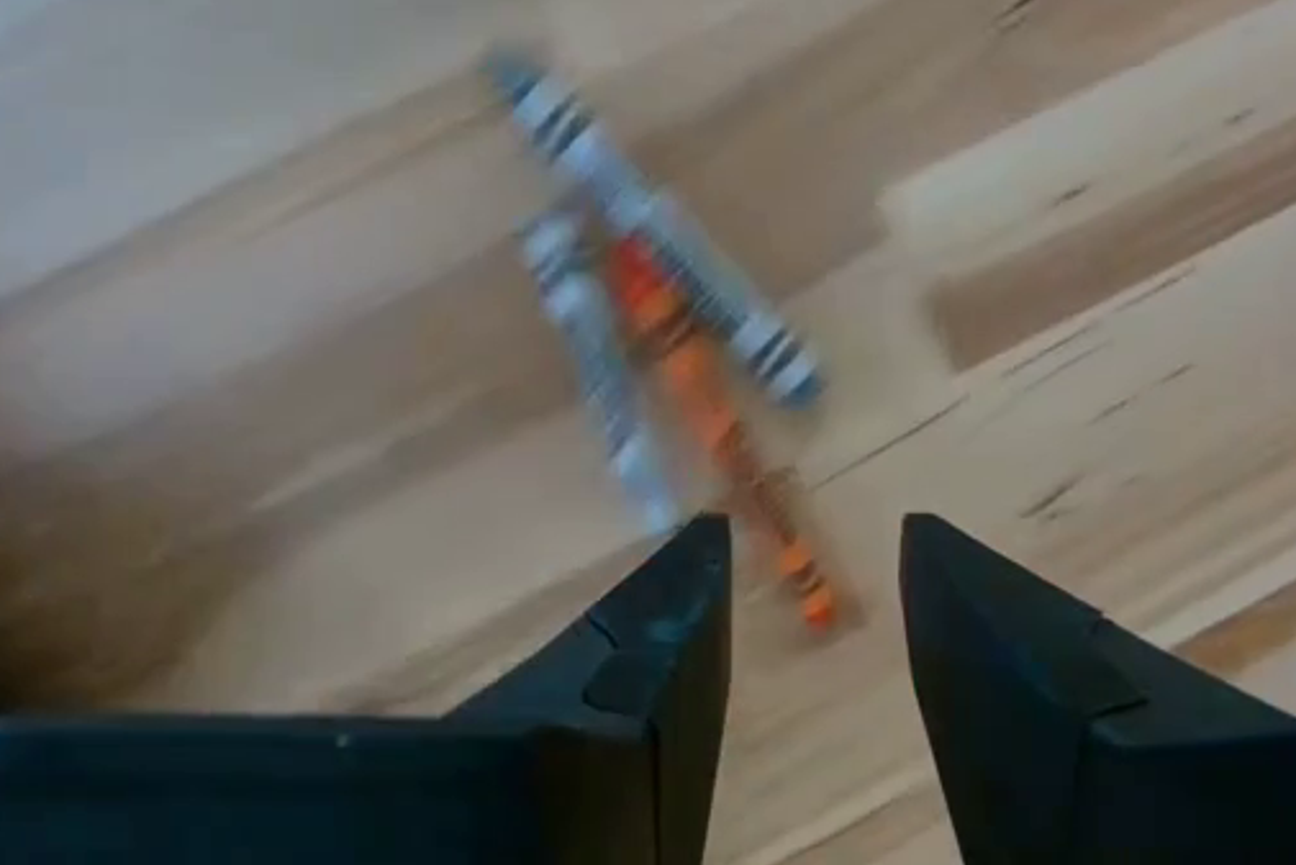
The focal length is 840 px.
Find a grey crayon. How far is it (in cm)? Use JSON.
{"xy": [558, 124], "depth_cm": 16.4}
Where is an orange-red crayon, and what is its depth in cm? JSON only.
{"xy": [668, 337], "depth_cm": 17.2}
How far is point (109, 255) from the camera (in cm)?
15.6
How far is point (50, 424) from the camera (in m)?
0.160
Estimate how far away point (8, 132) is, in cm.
15.1
